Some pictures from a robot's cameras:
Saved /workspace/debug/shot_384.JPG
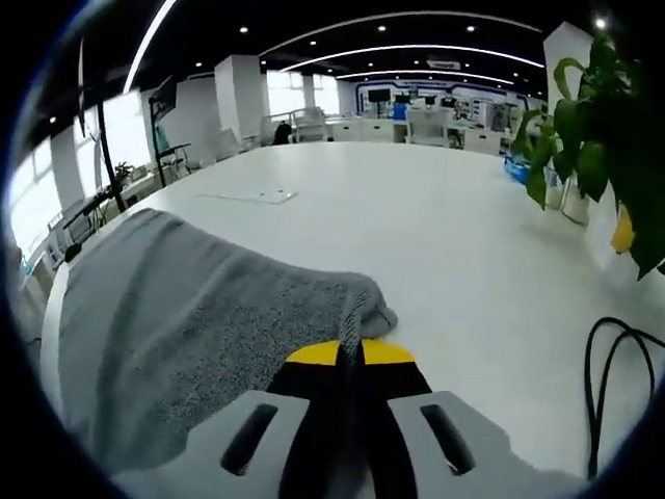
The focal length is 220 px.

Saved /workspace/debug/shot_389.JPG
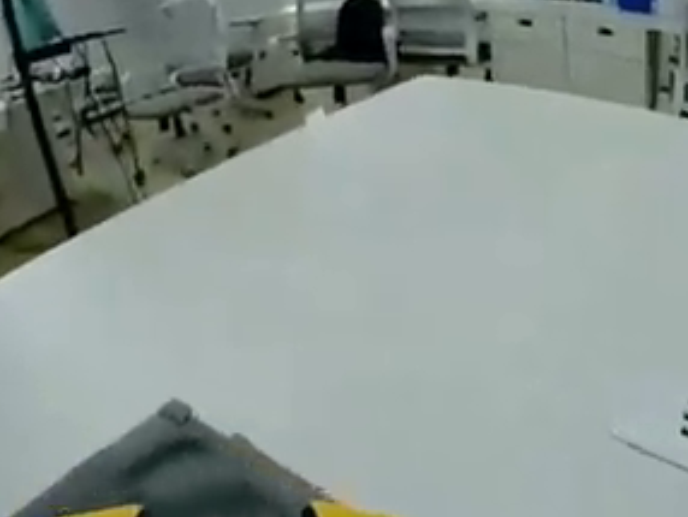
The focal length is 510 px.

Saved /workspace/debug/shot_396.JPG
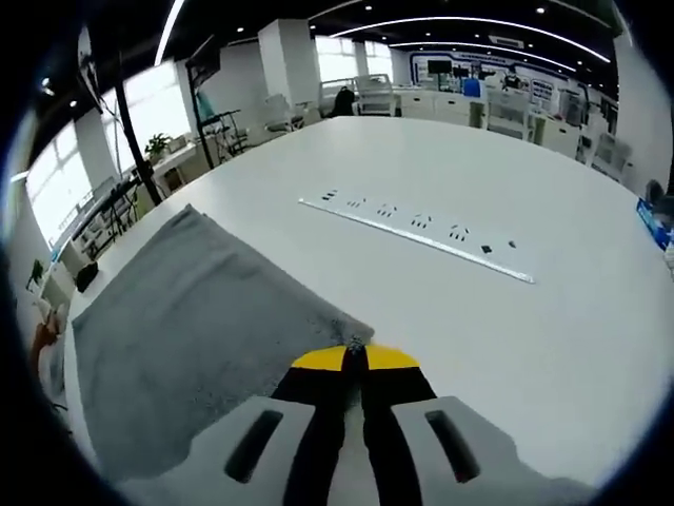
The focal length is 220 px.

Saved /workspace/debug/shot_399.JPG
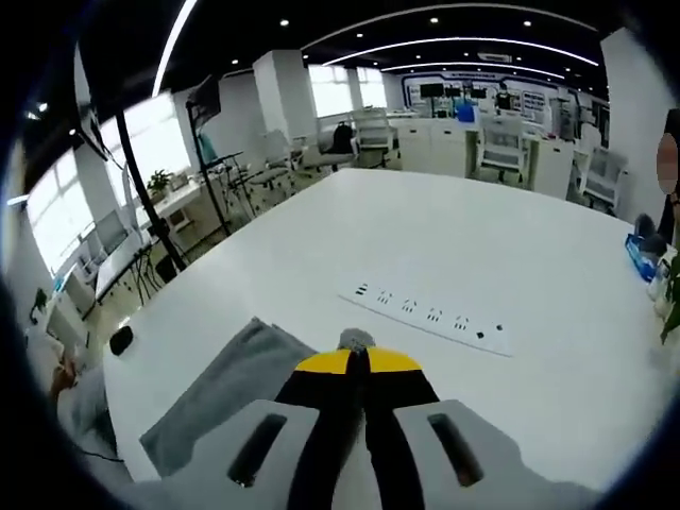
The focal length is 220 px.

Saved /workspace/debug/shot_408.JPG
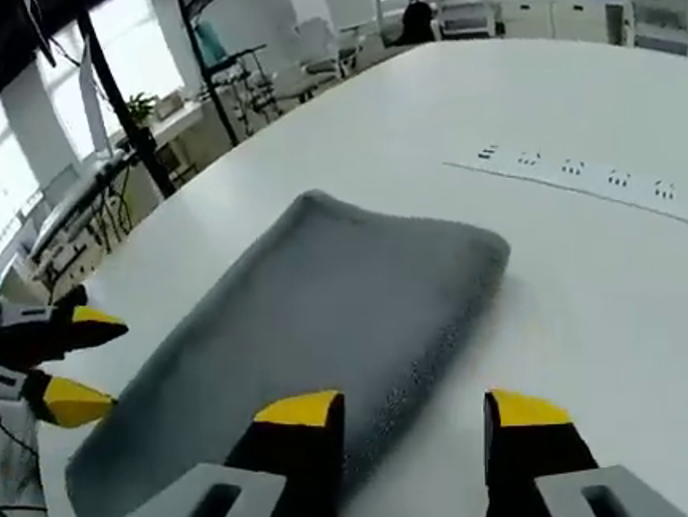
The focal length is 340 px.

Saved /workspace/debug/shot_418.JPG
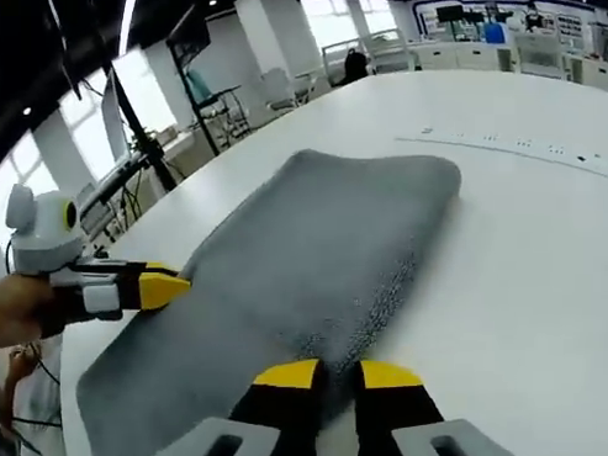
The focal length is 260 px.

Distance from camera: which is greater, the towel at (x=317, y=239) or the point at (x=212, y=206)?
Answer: point at (x=212, y=206)
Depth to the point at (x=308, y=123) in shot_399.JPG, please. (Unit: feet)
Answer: 13.1
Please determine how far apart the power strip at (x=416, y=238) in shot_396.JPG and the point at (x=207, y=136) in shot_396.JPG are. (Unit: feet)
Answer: 7.8
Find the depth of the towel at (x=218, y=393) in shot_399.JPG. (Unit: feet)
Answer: 0.8
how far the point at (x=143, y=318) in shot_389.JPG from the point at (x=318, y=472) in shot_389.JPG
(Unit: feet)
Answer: 0.5
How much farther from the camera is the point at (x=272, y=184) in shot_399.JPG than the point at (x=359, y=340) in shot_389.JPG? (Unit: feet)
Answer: 8.9
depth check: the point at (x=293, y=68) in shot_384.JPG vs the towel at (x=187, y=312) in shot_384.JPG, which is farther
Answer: point at (x=293, y=68) in shot_384.JPG
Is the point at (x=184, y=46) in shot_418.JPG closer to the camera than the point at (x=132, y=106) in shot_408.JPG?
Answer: yes
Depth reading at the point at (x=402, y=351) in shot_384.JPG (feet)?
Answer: 0.3
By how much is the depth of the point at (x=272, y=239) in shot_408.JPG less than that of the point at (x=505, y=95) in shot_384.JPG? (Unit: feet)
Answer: 12.4
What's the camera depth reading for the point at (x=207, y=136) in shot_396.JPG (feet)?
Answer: 5.6
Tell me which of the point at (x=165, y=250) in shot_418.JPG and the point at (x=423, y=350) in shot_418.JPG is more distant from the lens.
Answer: point at (x=165, y=250) in shot_418.JPG
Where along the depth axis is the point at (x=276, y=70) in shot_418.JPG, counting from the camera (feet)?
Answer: 9.7
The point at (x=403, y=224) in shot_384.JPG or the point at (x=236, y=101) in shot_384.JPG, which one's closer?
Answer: point at (x=403, y=224) in shot_384.JPG
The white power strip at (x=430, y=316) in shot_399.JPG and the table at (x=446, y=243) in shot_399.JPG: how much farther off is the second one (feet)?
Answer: 0.4
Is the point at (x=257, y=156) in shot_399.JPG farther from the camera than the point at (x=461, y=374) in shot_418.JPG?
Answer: yes
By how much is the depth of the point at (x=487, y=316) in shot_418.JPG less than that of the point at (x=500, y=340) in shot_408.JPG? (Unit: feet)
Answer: 0.2
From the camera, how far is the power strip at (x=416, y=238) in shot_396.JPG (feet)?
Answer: 0.7
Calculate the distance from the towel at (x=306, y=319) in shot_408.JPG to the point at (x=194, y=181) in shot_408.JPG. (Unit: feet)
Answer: 1.5
